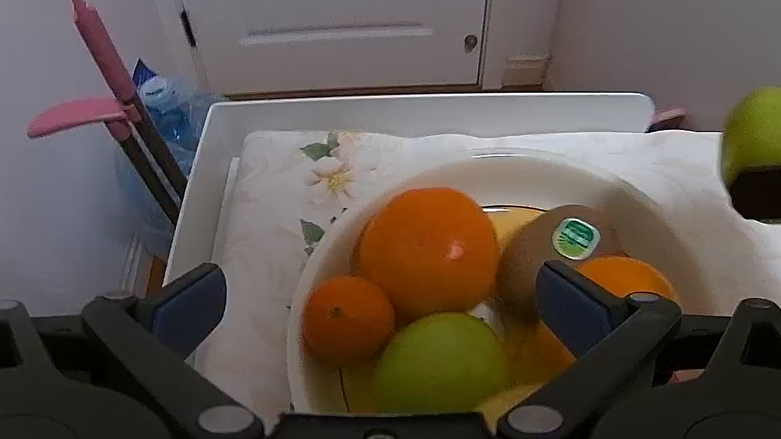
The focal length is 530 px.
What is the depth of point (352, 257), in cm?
24.0
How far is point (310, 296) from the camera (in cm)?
20.6
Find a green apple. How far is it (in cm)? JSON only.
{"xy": [443, 363], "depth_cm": 17.8}
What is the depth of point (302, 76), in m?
1.411
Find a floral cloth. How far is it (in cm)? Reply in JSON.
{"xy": [299, 179], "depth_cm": 29.2}
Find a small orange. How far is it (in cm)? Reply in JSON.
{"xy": [350, 315], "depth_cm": 19.5}
